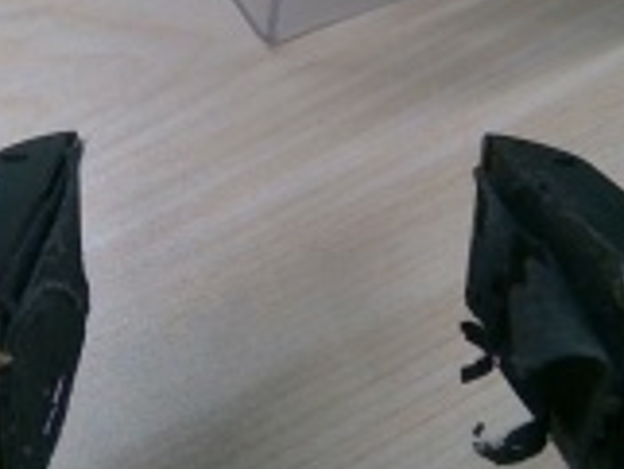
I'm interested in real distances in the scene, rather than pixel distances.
Prompt: How far from the spot at <164, 164> is the spot at <536, 44>?
Response: The distance of the spot at <536, 44> from the spot at <164, 164> is about 9.0 centimetres.

Prompt: When you look at this photo, can you tell me which of the two, the spot at <517, 416> or the spot at <536, 44>, is positioned farther away from the camera that took it?
Response: Of the spot at <517, 416> and the spot at <536, 44>, the one sitting further away is the spot at <536, 44>.

Prompt: Find the depth of the spot at <374, 424>.
Response: The depth at the spot at <374, 424> is 14.7 centimetres.

Prompt: What's the distance to the spot at <459, 211> from the camera position?
Response: The range from the camera to the spot at <459, 211> is 17.0 centimetres.

Prompt: Estimate depth: the spot at <470, 358>.
Response: Relative to the camera, the spot at <470, 358> sits at a depth of 15.6 centimetres.

